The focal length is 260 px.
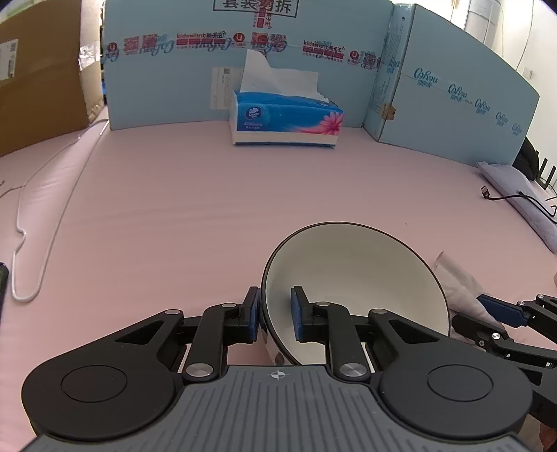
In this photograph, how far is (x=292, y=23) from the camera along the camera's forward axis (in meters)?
0.306

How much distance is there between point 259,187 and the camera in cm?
27.3

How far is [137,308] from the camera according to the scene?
15.4 centimetres

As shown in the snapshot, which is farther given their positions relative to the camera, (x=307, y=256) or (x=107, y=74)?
(x=107, y=74)

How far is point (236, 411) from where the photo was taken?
44mm

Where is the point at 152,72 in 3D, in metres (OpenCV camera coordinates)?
(-0.190, -0.245, 0.306)

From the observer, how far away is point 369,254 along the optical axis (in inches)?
6.45

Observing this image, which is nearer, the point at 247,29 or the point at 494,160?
the point at 247,29

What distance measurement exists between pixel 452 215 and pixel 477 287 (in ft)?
0.476

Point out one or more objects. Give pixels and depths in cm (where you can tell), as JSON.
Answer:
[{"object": "bowl", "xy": [355, 278], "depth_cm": 16.8}, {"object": "thin white cord", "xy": [45, 216]}]

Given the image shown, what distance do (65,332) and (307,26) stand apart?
480 millimetres

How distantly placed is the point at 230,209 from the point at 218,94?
240mm

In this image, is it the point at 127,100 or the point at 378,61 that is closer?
the point at 127,100

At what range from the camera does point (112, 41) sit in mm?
246

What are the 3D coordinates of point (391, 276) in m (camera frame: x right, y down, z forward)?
(0.074, 0.028, 0.158)

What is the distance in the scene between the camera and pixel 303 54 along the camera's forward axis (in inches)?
13.66

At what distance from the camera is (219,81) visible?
35.0cm

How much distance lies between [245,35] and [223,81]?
8.3cm
